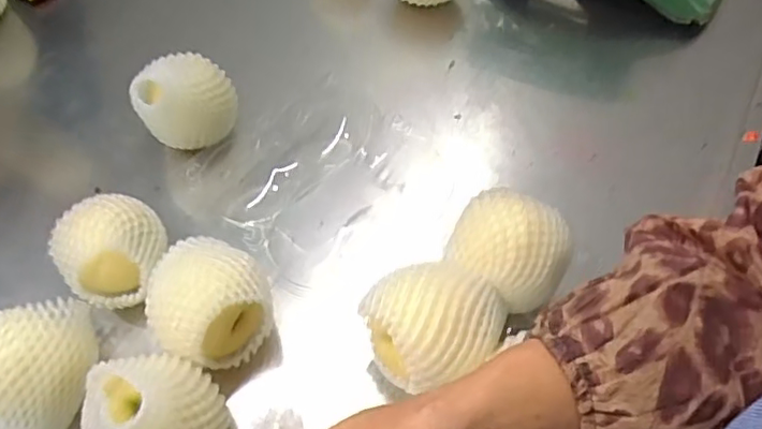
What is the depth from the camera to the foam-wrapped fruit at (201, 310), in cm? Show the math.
Edge pixels: (210, 237), (210, 369)
Actual span parallel to the image plane ≈ 10.1 cm
Span in the image = 369 − 237 = 132 px
Focal length ≈ 650 px
Distance = focal length × actual span / span in the image = 650 × 10.1 / 132 = 49.7 cm
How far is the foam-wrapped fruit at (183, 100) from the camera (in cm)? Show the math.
Edge pixels: (130, 100), (237, 100)
Actual span parallel to the image plane ≈ 10.2 cm
Span in the image = 237 − 130 = 107 px
Distance = focal length × actual span / span in the image = 650 × 10.2 / 107 = 62.0 cm
